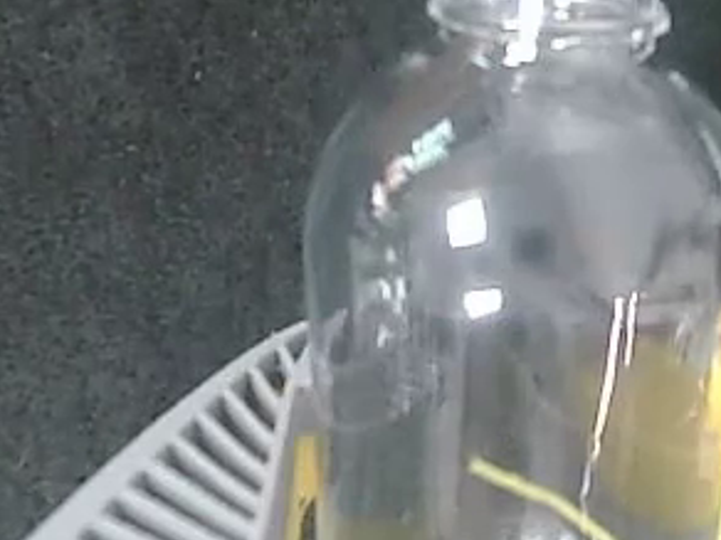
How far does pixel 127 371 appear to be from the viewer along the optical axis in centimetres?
16.2

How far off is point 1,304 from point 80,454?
2.4 centimetres

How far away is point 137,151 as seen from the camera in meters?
0.158

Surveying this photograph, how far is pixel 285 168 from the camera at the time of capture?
15.4 centimetres

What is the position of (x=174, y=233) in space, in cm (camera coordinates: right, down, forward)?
(-2.5, -0.5, 15.8)

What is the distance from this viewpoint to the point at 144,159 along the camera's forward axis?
0.517 ft

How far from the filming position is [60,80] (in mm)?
159

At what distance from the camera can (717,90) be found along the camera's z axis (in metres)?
0.142

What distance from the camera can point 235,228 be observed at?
0.156 m

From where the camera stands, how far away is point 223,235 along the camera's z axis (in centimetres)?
15.7

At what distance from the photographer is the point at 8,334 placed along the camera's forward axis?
0.540ft

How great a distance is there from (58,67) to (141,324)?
0.037 m

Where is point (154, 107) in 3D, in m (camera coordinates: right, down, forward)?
(-0.028, -0.022, 0.156)

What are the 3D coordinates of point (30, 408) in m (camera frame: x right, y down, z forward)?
(-0.045, 0.019, 0.165)
